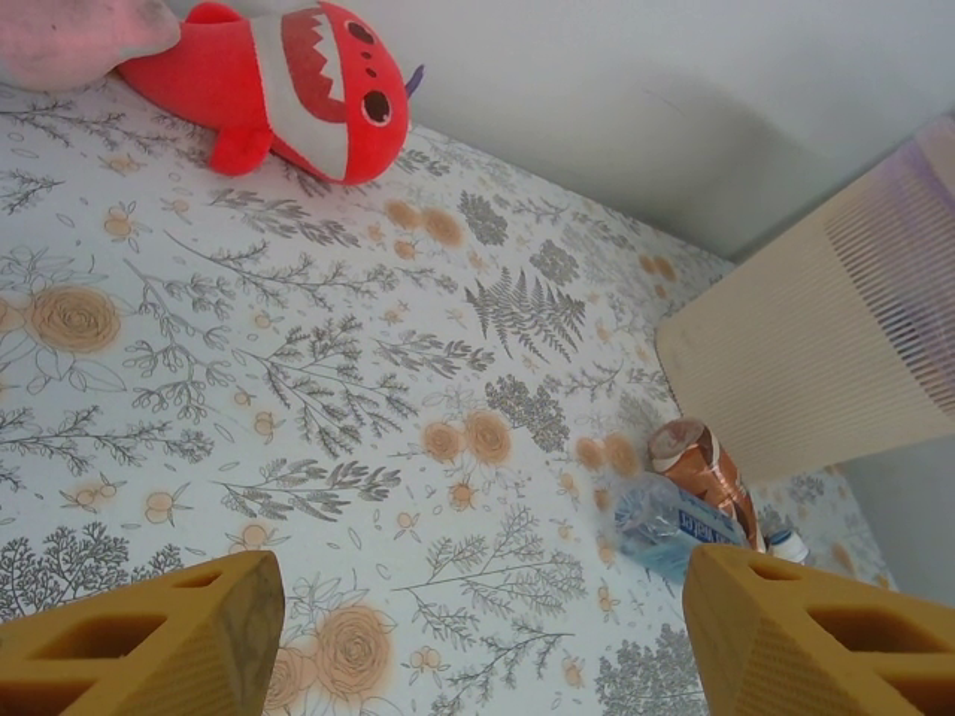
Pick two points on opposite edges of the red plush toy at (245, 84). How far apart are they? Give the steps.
Actual size ≈ 18.4 cm
Edge pixels: (122, 75), (408, 98)
Size in the image = √((408 − 122)² + (98 − 75)²) = 287 px
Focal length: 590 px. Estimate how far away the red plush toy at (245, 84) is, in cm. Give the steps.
Distance from the camera = focal length × actual size ÷ size in the image = 590 × 18.4 ÷ 287 = 37.8 cm
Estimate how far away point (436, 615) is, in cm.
33.9
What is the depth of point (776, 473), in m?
0.563
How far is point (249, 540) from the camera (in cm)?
29.7
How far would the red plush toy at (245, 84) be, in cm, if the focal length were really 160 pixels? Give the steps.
Distance from the camera = focal length × actual size ÷ size in the image = 160 × 18.4 ÷ 287 = 10.3 cm
